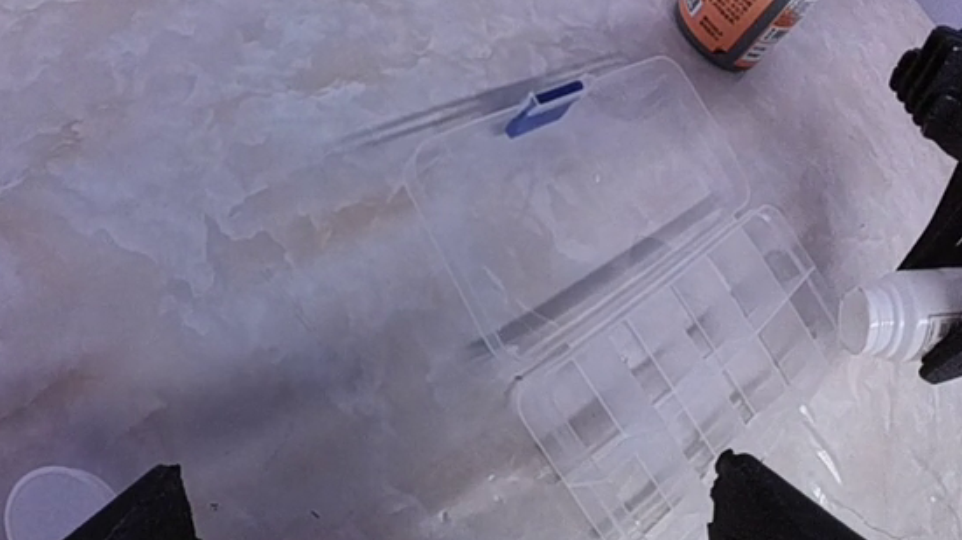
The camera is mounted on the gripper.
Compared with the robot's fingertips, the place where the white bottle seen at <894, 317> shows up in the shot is higher.
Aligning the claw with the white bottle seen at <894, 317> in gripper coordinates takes 6.0 inches to the right and 1.0 inches down.
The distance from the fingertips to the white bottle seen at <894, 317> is 6.7 inches.
